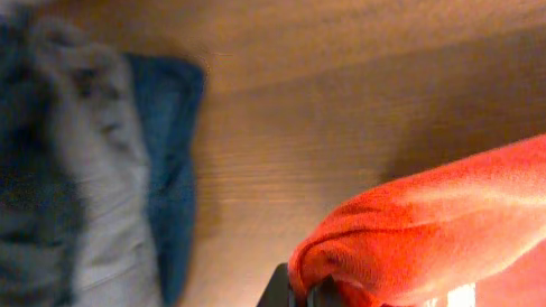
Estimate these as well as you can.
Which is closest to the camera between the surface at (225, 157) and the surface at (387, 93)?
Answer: The surface at (387, 93)
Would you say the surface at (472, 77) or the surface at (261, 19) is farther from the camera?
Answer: The surface at (261, 19)
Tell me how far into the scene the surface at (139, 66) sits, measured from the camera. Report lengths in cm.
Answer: 32.5 centimetres
